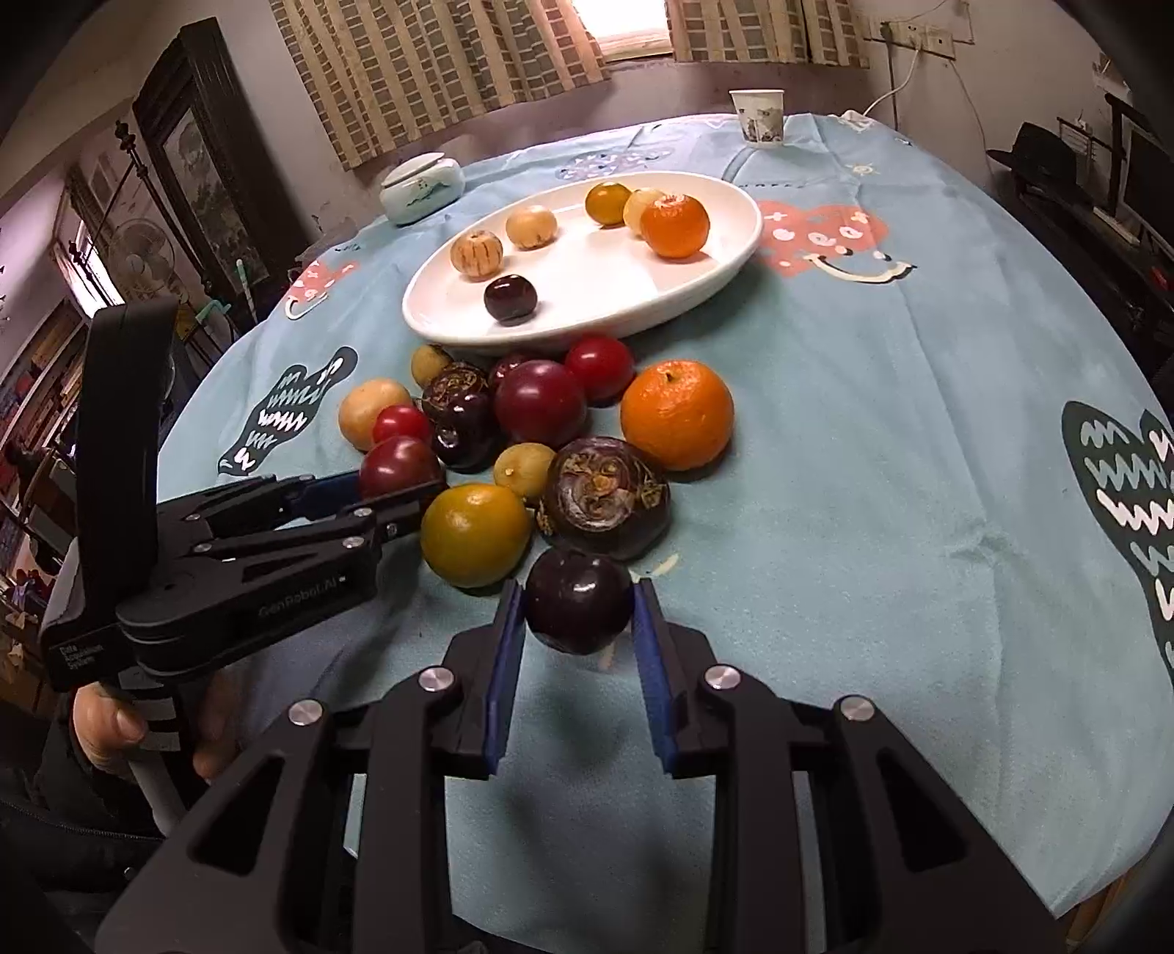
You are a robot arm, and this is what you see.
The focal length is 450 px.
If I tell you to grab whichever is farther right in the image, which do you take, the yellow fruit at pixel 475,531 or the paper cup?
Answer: the paper cup
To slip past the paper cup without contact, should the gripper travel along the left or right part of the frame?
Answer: left
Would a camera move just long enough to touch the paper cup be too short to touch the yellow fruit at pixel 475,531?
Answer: no
